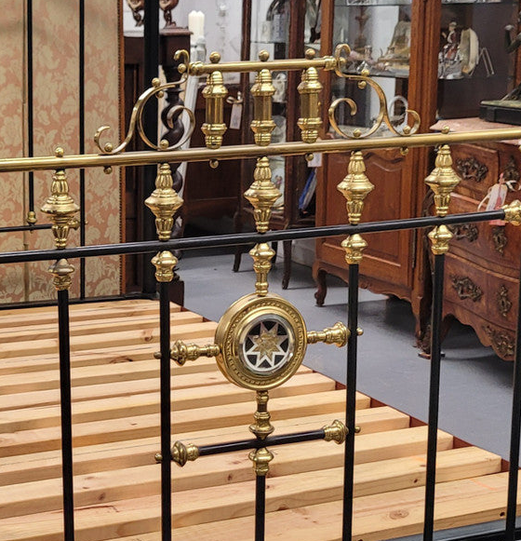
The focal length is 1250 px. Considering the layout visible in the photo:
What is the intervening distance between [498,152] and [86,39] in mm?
1638

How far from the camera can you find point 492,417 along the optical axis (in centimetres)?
451

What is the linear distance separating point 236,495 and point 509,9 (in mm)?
3493

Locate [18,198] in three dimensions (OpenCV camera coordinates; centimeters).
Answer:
(-82, -24, 421)

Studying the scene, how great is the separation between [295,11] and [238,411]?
3950mm

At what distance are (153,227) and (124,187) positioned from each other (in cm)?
34

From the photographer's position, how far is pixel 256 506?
2.16m

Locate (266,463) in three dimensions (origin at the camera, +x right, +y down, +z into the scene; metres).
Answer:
(0.01, 0.31, 2.03)

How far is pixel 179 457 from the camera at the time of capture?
1.97 meters

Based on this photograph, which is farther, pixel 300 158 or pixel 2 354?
pixel 300 158

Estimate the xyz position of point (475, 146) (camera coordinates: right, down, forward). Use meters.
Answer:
(0.84, -0.48, 5.00)

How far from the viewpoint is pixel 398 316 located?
6.16 meters

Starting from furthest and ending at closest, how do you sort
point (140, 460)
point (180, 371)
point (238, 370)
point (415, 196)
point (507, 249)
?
point (415, 196), point (507, 249), point (180, 371), point (140, 460), point (238, 370)

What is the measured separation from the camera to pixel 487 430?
434cm

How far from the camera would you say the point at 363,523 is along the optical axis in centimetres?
245

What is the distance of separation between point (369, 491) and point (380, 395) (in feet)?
6.75

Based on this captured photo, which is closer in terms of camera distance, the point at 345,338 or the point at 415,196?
the point at 345,338

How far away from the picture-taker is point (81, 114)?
4.14 metres

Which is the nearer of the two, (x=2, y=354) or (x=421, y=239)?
(x=2, y=354)

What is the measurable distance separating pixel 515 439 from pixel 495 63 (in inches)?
135

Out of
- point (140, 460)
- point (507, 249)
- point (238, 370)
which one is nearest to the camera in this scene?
point (238, 370)

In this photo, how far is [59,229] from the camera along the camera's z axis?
1888mm

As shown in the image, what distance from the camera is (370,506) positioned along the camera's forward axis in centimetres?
256
